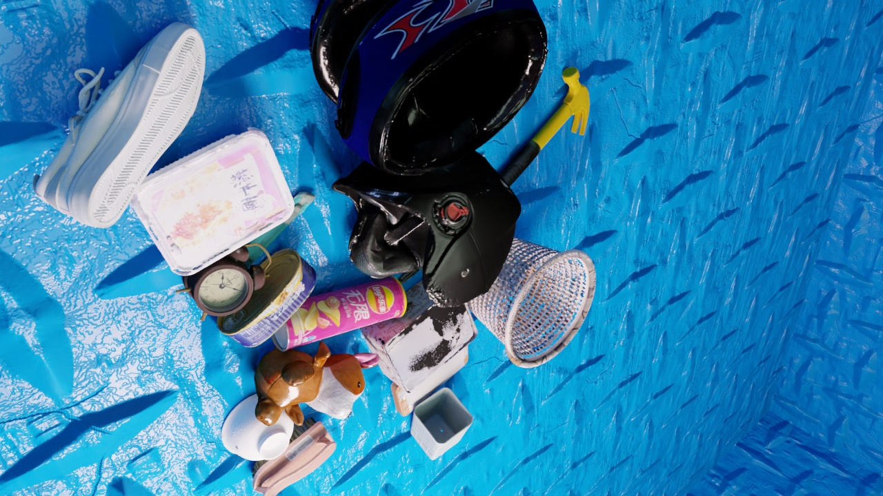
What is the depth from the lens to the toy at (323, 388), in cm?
99.0
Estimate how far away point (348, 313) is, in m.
0.946
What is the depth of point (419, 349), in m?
1.103
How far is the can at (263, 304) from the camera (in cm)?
88.5
